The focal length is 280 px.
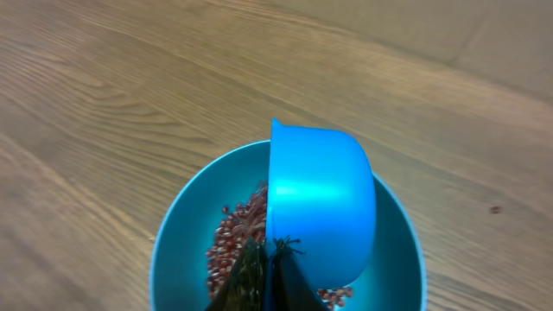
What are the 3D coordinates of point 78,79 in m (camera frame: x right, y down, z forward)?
(-0.271, -0.102, 0.384)

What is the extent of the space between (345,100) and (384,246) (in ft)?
0.66

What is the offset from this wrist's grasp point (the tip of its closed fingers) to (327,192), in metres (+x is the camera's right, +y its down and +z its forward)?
(0.020, -0.021, 0.008)

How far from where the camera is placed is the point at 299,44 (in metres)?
0.40

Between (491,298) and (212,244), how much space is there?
0.25 meters

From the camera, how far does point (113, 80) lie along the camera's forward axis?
0.38 metres

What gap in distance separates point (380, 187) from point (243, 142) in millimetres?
180

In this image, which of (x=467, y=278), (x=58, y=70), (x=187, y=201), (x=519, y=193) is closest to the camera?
(x=187, y=201)

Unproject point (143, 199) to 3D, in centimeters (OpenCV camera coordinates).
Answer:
(-14.0, 4.9, 30.1)

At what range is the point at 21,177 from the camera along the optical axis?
12.49 inches

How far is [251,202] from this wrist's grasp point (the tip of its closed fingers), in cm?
14.3

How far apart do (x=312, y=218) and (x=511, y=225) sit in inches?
11.30

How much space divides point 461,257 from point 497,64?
24.4cm

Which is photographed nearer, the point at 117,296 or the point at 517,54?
the point at 117,296

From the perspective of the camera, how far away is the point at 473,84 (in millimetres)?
358

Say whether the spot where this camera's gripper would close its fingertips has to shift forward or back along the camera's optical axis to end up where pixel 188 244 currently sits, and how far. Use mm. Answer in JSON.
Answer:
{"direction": "forward", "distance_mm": 116}

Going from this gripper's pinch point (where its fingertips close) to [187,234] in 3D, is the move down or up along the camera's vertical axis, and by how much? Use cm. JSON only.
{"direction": "down", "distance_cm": 2.5}

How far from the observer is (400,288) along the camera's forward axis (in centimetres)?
18.3

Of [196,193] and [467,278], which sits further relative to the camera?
[467,278]

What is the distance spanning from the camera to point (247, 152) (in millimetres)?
213

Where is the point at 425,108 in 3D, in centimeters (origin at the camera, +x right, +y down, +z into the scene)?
(18.7, -5.6, 34.3)

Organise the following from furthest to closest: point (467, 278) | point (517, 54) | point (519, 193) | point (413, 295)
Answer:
1. point (517, 54)
2. point (519, 193)
3. point (467, 278)
4. point (413, 295)

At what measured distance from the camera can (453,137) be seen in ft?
1.06

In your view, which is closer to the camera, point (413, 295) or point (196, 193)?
point (413, 295)

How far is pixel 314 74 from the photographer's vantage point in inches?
14.75

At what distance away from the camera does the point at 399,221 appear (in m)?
0.18

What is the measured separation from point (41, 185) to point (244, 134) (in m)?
0.23
